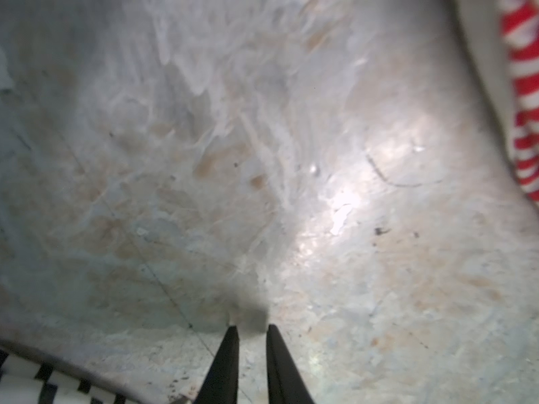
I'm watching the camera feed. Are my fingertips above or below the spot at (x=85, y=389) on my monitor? In the camera image, the fingertips are above the spot at (x=85, y=389).
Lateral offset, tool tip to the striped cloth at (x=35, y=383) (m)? Maybe 0.093 m left.
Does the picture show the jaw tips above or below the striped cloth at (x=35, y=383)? The jaw tips appear above the striped cloth at (x=35, y=383) in the picture.
